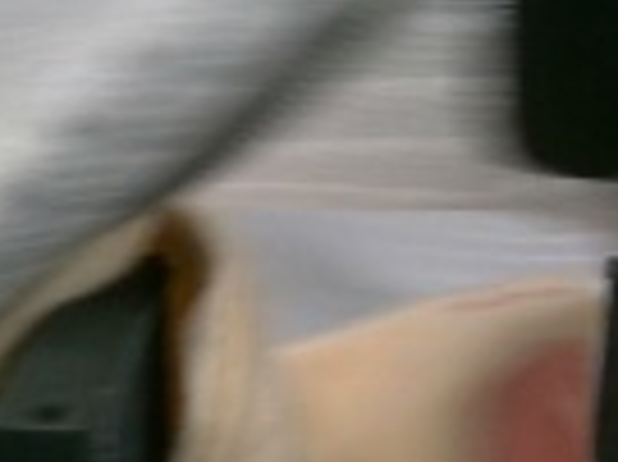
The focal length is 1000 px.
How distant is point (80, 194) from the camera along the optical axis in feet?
0.307

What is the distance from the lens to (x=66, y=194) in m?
0.093

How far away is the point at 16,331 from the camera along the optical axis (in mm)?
92

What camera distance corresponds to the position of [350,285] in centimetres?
22.5

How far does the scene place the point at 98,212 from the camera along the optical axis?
0.094 metres
